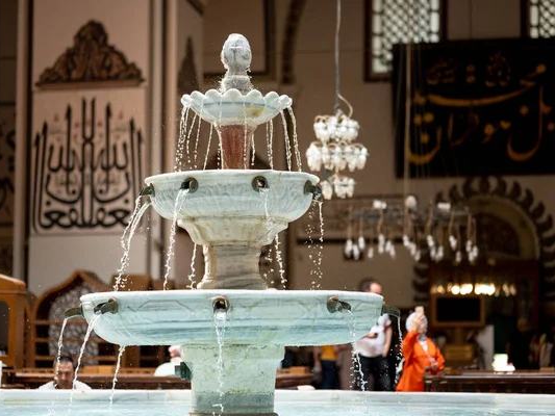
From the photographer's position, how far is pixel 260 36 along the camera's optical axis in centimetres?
1935

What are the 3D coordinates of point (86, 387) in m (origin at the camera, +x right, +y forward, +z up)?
(-0.93, 8.54, -0.87)

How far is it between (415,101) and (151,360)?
652cm

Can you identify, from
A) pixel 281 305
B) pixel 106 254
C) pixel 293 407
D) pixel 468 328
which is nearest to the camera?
pixel 281 305

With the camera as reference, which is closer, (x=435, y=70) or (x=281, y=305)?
(x=281, y=305)

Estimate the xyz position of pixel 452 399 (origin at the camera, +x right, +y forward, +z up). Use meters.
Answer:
(0.72, 7.26, -0.79)

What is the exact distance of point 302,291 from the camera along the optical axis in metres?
4.90

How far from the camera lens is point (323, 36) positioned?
19.9m

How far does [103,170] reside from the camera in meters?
14.6

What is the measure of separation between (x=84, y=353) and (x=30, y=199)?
1.56 meters

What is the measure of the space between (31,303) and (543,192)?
22.8ft

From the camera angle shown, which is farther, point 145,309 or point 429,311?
point 429,311

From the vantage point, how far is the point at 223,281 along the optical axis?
5.48m

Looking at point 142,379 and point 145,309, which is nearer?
point 145,309

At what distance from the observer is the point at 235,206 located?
209 inches

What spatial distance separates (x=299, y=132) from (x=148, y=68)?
5.10 meters

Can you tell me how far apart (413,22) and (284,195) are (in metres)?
14.8

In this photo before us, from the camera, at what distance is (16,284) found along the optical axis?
36.0 ft

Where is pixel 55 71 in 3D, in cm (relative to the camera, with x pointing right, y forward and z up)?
(-186, 1475, 115)

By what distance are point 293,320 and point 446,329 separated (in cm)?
1409

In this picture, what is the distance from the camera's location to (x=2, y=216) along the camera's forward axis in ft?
63.7

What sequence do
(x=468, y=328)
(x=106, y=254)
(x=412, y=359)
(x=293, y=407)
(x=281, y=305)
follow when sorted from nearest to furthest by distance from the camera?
(x=281, y=305) < (x=293, y=407) < (x=412, y=359) < (x=106, y=254) < (x=468, y=328)

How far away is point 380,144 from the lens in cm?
1971
